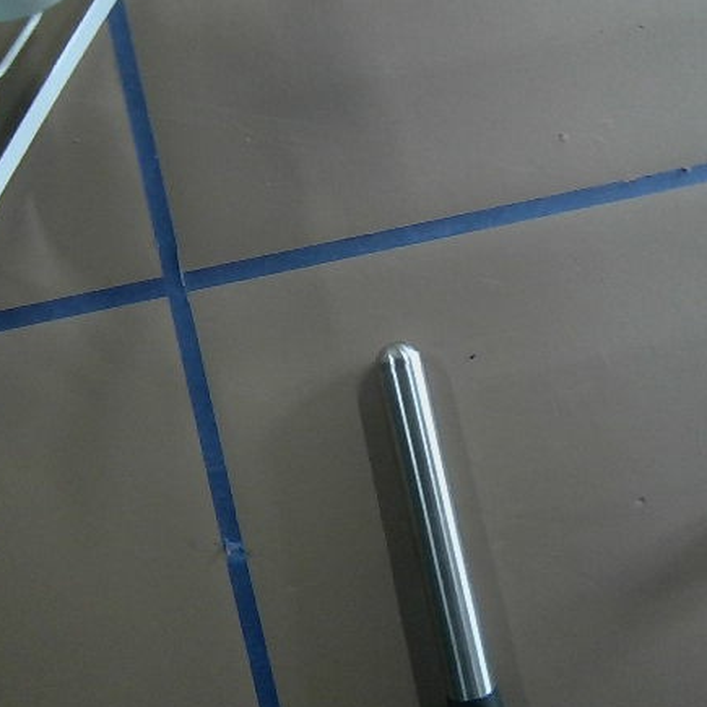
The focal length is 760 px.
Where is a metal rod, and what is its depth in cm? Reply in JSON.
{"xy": [408, 400], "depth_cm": 36.5}
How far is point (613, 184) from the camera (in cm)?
38.8
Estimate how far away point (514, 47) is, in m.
0.384
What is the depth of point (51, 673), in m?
0.362
